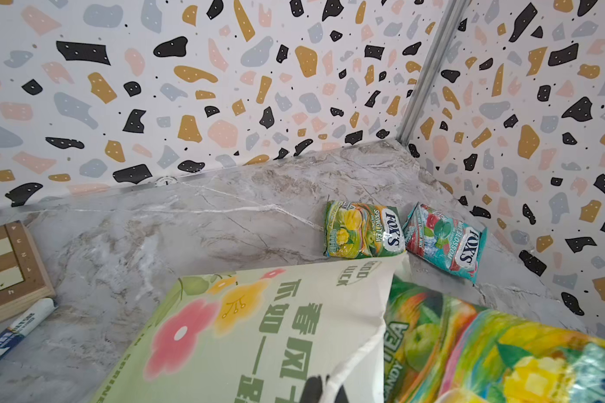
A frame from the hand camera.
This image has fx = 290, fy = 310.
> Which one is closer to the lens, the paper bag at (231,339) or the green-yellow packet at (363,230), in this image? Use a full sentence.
Comparing the paper bag at (231,339) with the green-yellow packet at (363,230), the nearer to the camera is the paper bag.
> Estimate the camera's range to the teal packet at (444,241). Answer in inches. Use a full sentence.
Along the camera's viewing axis, the teal packet at (444,241) is 21.0 inches out.
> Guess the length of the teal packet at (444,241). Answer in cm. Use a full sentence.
The estimated length of the teal packet at (444,241) is 14.3 centimeters.
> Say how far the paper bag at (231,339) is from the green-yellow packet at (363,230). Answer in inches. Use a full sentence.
The distance separating the paper bag at (231,339) and the green-yellow packet at (363,230) is roughly 13.8 inches.
